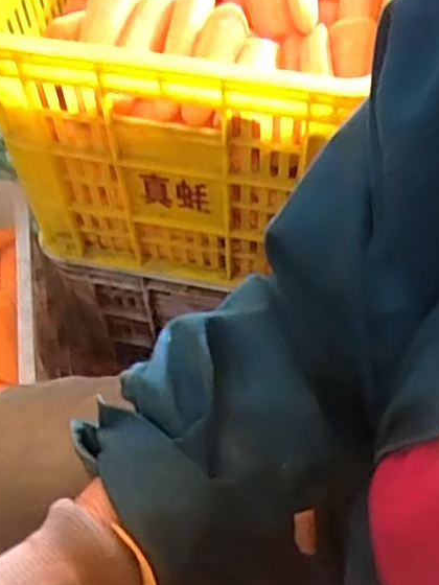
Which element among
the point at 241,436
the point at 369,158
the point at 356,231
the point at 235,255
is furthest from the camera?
the point at 235,255

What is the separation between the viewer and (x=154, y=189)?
0.617 meters

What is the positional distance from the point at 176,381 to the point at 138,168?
0.308m

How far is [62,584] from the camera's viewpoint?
291 mm

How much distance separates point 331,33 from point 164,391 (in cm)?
37.8

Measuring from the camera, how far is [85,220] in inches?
27.73

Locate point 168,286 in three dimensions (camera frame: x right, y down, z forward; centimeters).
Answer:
(-5.7, -0.7, 76.8)

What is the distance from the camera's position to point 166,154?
1.884ft

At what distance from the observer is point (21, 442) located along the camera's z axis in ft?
1.455

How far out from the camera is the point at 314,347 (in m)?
0.330

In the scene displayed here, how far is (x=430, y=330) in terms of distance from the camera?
0.257 metres

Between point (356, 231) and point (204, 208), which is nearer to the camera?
point (356, 231)

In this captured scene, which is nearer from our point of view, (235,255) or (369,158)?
(369,158)

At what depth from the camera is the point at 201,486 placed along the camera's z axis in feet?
1.028

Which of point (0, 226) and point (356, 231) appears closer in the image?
point (356, 231)

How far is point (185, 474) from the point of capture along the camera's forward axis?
313 millimetres

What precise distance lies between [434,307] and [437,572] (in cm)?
10.1

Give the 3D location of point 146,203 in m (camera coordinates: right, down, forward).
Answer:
(-0.070, -0.086, 0.641)

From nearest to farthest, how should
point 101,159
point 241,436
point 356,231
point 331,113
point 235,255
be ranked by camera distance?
1. point 356,231
2. point 241,436
3. point 331,113
4. point 101,159
5. point 235,255

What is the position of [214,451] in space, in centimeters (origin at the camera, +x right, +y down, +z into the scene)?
(-0.2, 7.3, 31.8)

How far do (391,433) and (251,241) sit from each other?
1.245 feet

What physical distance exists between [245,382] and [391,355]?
7.2 centimetres

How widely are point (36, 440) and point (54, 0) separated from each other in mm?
469
